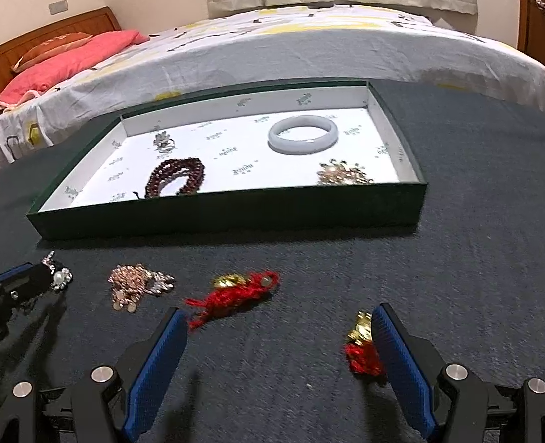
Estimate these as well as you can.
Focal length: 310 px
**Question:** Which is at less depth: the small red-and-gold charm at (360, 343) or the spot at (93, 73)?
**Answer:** the small red-and-gold charm at (360, 343)

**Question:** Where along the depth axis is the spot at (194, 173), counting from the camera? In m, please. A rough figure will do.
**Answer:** approx. 0.25 meters

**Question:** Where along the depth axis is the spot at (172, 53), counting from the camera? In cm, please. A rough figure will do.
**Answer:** approx. 59 centimeters

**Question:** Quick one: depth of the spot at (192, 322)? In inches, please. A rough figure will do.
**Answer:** approx. 6 inches

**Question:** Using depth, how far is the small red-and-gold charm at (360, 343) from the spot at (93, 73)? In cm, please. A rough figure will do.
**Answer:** approx. 108 centimeters

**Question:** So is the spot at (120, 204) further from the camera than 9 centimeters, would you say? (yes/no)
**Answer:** yes

